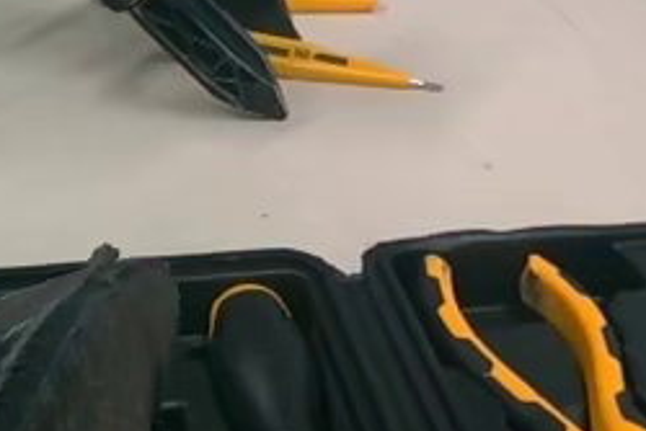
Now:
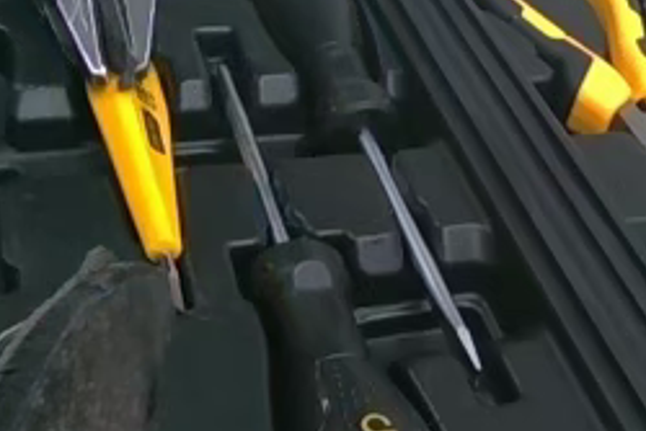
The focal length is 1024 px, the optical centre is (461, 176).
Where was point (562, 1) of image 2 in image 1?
[537, 346]
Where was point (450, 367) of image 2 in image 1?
out of view
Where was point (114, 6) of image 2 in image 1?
hidden
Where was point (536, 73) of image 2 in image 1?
out of view
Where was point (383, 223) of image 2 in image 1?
out of view
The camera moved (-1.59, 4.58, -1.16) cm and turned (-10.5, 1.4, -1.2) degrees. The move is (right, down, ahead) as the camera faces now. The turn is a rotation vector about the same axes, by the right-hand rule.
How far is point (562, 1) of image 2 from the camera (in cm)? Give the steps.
Same point in image 1: (537, 346)
Lens distortion: small
Without the rotation = (537, 346) rotated by (10.5, -1.4, 1.2) degrees = (509, 158)
Shift in y = 158 - 1 = 157 px
Pixels from centre = 158 - 176 = -18 px
Depth = (focal length * move down - pixels from centre * move ahead) / shift = (1024 * 4.58 - (-18) * (-1.16)) / 157 = (4689.92 - 20.88) / 157 = 4669.04 / 157 = 29.7 cm
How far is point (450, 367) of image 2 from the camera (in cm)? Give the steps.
Same point in image 1: out of view, so can't triangulate
Depth by eye: about 19.0 cm
